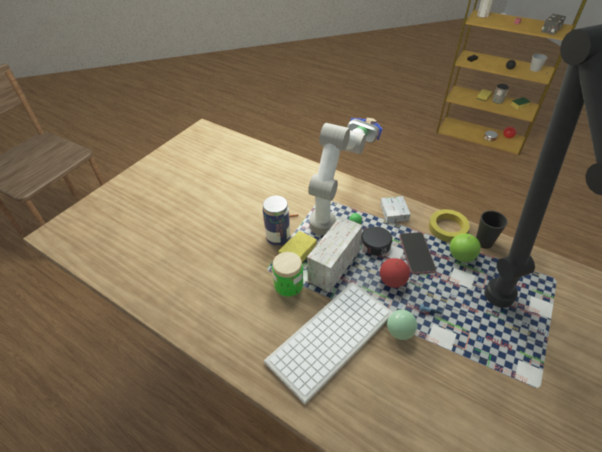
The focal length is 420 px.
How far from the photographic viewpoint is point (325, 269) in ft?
3.280

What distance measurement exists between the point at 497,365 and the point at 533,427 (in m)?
0.131

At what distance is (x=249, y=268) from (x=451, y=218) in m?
0.605

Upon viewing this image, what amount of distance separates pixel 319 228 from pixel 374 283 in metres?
0.220

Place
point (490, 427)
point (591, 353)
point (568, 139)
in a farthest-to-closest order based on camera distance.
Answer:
point (591, 353)
point (490, 427)
point (568, 139)

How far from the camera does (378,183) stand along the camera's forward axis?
2657mm

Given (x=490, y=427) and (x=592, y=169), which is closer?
(x=592, y=169)

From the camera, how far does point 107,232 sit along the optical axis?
4.006 ft

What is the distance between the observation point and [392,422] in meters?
0.834

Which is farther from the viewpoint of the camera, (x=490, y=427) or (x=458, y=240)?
(x=458, y=240)

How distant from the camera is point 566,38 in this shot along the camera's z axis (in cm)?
65.8

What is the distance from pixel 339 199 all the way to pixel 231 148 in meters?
0.468

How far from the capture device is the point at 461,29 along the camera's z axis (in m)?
2.513

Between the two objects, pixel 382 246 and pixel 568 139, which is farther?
pixel 382 246

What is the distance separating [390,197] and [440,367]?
1.723ft

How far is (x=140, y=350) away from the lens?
1888 millimetres

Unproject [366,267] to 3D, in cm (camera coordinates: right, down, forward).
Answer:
(17.4, 10.9, 111.0)

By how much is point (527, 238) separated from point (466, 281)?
23.4 cm

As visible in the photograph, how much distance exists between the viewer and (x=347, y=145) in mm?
1123

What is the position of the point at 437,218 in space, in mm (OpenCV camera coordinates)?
(398, -21, 1212)

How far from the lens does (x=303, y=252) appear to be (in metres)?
1.101

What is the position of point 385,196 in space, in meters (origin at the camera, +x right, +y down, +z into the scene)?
(0.265, -0.091, 1.300)

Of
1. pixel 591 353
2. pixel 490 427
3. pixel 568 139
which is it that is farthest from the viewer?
pixel 591 353
